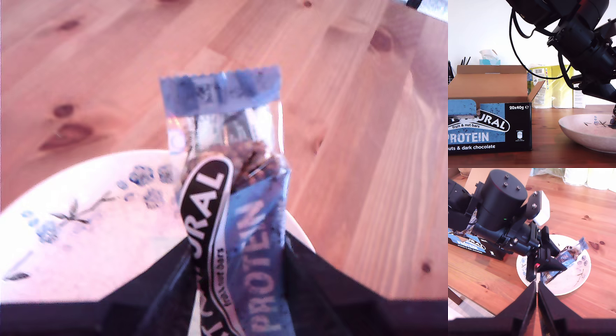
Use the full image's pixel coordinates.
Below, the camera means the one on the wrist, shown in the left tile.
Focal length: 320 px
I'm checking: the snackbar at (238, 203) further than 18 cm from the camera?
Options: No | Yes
No
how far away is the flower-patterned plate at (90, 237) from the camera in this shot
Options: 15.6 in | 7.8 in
7.8 in
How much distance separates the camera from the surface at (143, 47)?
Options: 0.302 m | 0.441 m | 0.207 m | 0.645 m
0.302 m
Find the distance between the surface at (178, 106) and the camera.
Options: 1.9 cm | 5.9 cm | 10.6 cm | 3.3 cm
10.6 cm
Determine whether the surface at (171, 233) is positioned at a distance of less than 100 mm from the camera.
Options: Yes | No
No
